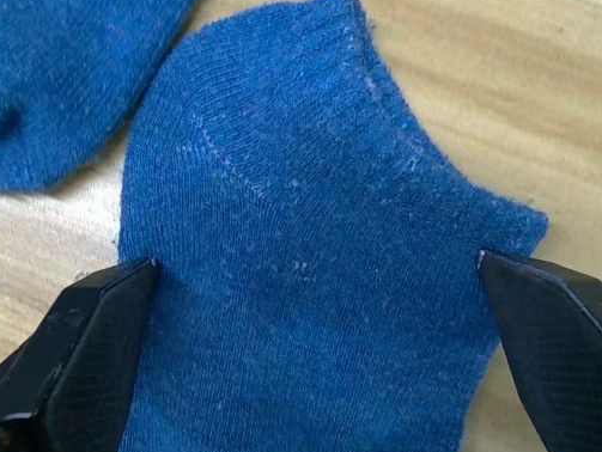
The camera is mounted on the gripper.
Measured from the camera, the farther of the point at column 569, row 428 and the point at column 250, row 12 is the point at column 250, row 12.
The distance from the camera to the point at column 24, row 5 is 0.097 m.
The camera's distance to the point at column 52, row 153 comes out to 0.103 m.
The distance between the lens and the point at column 278, row 182 is 0.097 m.
Along the camera's viewing axis, the point at column 499, row 237 is 0.101 m out.
